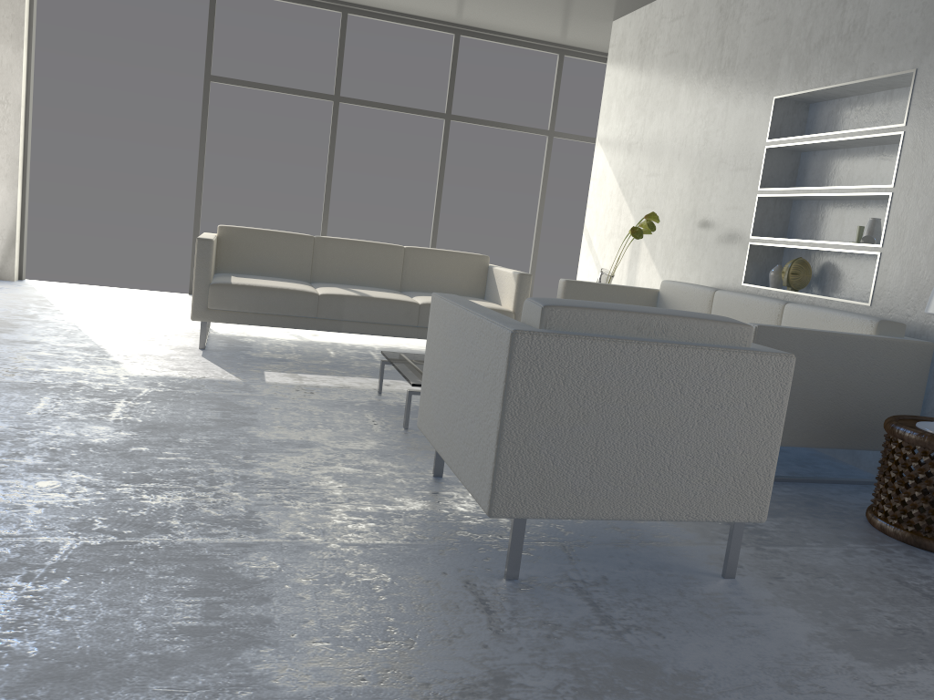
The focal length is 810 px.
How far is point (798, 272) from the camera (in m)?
4.056
